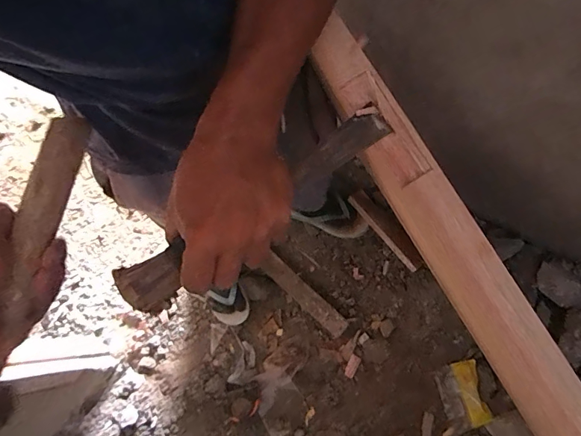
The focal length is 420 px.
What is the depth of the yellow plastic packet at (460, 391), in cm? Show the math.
Edges: (453, 363), (474, 428)
True size ≈ 17.8 cm
Size in the image = √((474 − 453)² + (428 − 363)²) = 68 px
Depth = focal length × true size ÷ size in the image = 420 × 17.8 ÷ 68 = 109.9 cm
